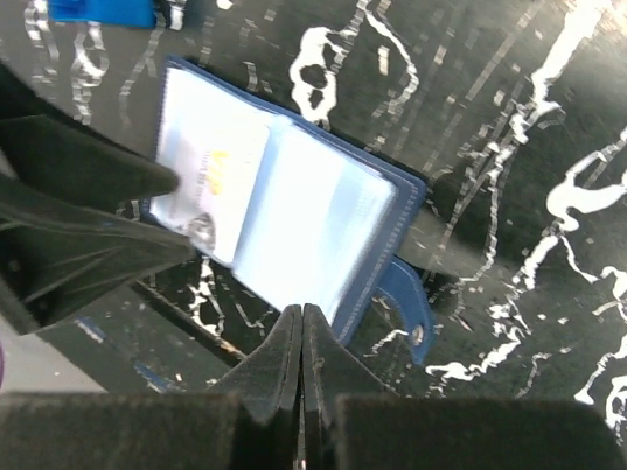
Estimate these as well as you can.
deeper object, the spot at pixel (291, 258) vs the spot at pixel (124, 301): The spot at pixel (124, 301).
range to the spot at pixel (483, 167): 198 millimetres.
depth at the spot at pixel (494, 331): 216 millimetres.
